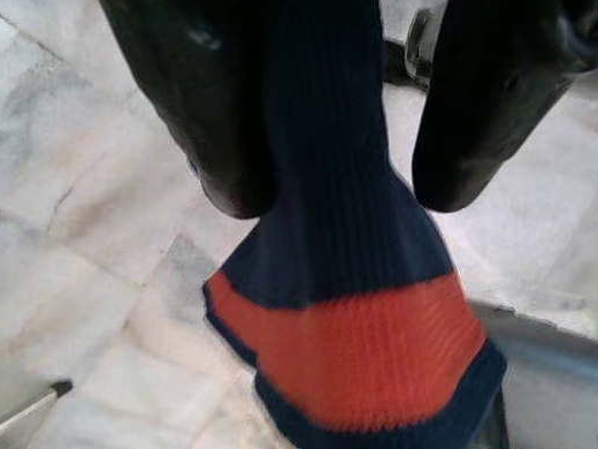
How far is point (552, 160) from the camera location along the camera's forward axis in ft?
2.888

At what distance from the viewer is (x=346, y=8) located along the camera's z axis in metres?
0.062

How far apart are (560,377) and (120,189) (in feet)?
2.462

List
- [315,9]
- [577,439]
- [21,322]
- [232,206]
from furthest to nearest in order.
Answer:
[21,322]
[577,439]
[232,206]
[315,9]

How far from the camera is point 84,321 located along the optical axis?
0.871m

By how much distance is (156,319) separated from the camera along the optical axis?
2.931ft

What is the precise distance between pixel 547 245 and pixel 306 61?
39.83 inches

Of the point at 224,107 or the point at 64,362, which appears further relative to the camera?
the point at 64,362

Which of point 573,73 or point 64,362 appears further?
point 64,362

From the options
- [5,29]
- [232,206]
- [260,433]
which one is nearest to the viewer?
[232,206]

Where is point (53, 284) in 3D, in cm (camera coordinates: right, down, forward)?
(-44.6, 11.0, 84.6)

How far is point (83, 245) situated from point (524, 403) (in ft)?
2.558

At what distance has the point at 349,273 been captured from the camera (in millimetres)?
63

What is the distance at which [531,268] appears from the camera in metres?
0.943

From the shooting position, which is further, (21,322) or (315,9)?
(21,322)

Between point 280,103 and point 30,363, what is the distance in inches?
39.48

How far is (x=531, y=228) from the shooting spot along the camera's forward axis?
3.002 ft

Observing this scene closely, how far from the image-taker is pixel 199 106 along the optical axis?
0.211 feet

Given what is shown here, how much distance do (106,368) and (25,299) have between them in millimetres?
196

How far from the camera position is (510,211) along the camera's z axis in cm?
89.8

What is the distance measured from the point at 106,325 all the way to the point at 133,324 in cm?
5.0

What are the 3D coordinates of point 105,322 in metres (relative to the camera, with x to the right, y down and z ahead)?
(-0.366, 0.185, 0.877)

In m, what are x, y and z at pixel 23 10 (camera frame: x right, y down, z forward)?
(-0.428, -0.332, 0.734)
